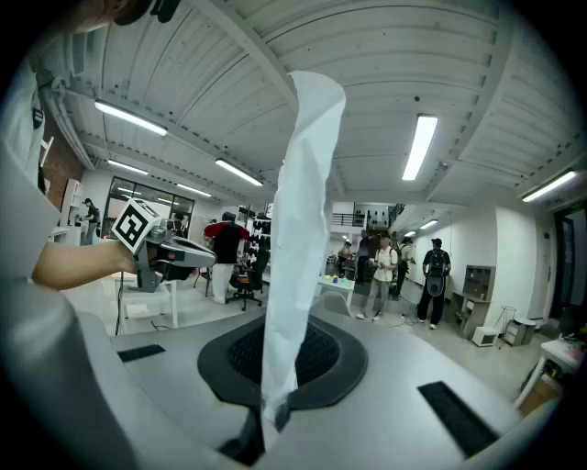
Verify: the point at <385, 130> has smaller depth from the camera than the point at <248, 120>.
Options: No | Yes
Yes
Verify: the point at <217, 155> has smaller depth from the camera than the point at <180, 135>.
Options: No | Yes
No
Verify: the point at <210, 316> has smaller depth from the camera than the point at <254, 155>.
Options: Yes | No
Yes
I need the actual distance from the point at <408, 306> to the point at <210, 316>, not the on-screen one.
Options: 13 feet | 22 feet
13 feet
